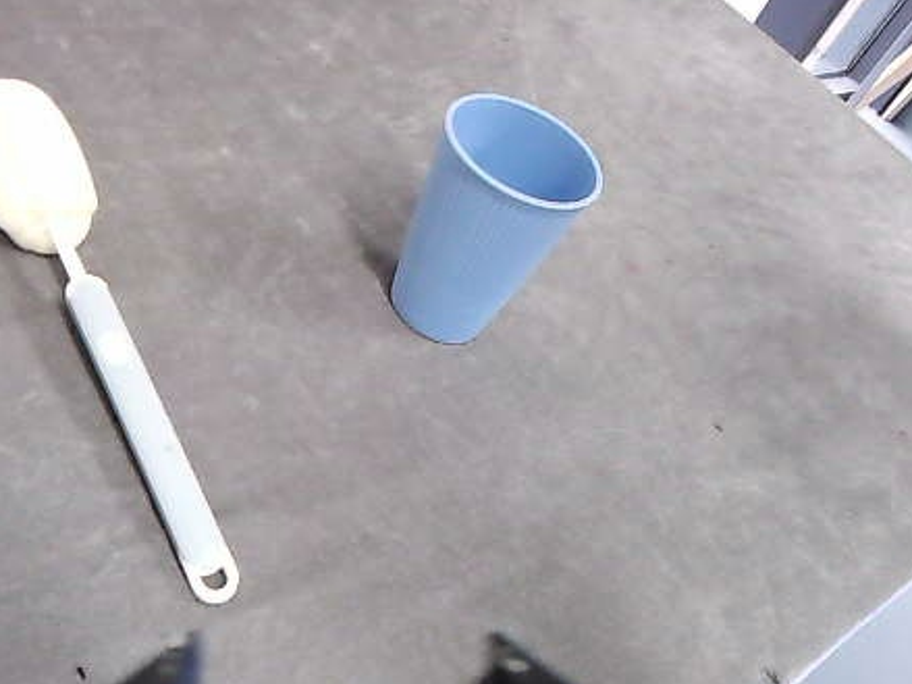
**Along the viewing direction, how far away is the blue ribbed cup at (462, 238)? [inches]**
18.0

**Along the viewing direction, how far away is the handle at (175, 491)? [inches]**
15.0

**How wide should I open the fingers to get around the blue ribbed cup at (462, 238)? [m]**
0.069

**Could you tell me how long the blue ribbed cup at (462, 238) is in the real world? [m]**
0.123

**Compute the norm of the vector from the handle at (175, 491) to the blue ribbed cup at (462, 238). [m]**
0.191

